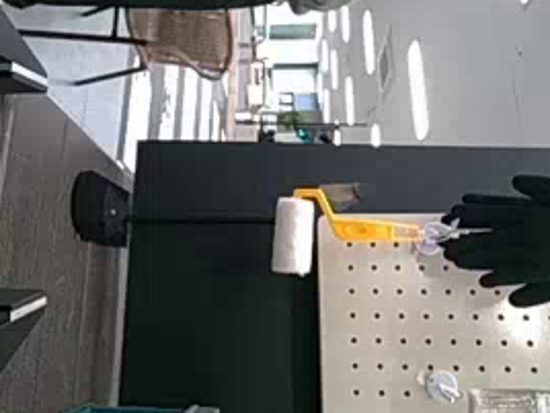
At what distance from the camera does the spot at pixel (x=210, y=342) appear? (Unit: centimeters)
It's 58.5 cm away.
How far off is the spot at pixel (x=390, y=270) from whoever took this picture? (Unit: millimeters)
About 595 mm from the camera.
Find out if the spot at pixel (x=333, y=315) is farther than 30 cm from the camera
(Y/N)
Y.
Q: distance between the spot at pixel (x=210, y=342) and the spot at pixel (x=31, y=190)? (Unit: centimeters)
The distance is about 30.7 cm.
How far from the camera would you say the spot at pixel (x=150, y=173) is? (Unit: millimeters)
Maybe 623 mm.
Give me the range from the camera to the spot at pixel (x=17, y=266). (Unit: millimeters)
Roughly 371 mm from the viewpoint.
